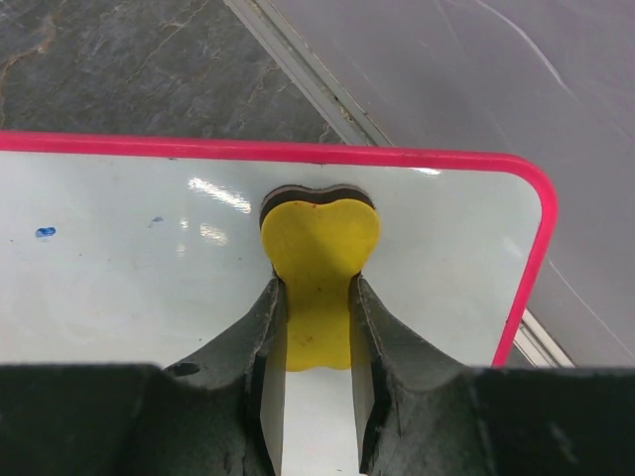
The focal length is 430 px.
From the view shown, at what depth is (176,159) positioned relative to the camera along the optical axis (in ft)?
0.499

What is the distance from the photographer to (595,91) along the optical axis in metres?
0.195

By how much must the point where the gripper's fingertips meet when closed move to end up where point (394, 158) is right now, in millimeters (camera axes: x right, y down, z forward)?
(26, -46, 3)

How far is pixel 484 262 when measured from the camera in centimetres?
17.6

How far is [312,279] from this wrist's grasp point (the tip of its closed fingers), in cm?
0.6

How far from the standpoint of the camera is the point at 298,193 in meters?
0.144

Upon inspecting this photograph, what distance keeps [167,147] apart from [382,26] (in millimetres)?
217

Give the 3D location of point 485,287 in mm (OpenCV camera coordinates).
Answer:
(72, 21, 182)

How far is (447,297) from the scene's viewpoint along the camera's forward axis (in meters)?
0.183

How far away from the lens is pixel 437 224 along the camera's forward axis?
166 mm

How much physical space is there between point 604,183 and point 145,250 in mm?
231

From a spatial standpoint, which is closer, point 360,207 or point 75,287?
point 360,207

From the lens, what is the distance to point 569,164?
23.7 cm

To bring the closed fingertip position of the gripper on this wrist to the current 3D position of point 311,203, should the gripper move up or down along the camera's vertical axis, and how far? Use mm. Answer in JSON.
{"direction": "up", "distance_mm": 28}

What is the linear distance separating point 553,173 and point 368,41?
171 mm

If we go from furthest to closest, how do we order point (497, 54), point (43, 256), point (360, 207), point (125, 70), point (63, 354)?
point (125, 70), point (497, 54), point (63, 354), point (43, 256), point (360, 207)

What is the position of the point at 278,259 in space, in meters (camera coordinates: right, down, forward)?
(-0.013, 0.007, 0.143)

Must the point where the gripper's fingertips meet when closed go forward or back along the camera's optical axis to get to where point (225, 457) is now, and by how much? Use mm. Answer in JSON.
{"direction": "back", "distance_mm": 88}

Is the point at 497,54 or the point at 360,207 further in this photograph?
the point at 497,54

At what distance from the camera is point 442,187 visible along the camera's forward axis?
159 mm

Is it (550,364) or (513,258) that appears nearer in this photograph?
(513,258)

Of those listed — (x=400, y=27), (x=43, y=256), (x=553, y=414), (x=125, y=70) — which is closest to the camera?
(x=553, y=414)

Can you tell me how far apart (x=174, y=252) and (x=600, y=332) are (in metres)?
0.308

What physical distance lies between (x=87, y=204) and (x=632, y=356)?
0.351 m

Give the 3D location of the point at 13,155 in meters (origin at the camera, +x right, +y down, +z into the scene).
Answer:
(-0.106, -0.029, 0.151)

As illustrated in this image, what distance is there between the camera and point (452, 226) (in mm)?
167

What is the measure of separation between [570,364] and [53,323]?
0.369 meters
